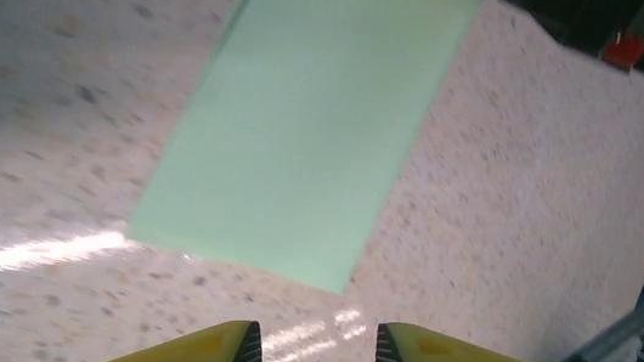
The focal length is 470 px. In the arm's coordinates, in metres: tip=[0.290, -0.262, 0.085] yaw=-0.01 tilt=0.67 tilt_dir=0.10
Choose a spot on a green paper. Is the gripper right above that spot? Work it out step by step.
Green paper: at (289, 145)
Where the gripper would land: (171, 204)
Error right in the image ≈ 0.045 m
Error up in the image ≈ 0.009 m
Image right, in the arm's axes = (cos(yaw), sin(yaw)) = (cos(-0.01), sin(-0.01)) = (1.000, -0.010)
Image up, in the arm's axes = (-sin(yaw), cos(yaw)) = (0.010, 1.000)
Move = error right · image right + error up · image up = 0.045 · (1.000, -0.010) + 0.009 · (0.010, 1.000) = (0.045, 0.009) m
Goal = tip + move = (0.290, -0.262) + (0.045, 0.009) = (0.335, -0.253) m
Distance to move = √(0.045² + 0.009²) = 0.046 m
Lined up (within 0.02 m)? 0.046 ≥ 0.02, so no
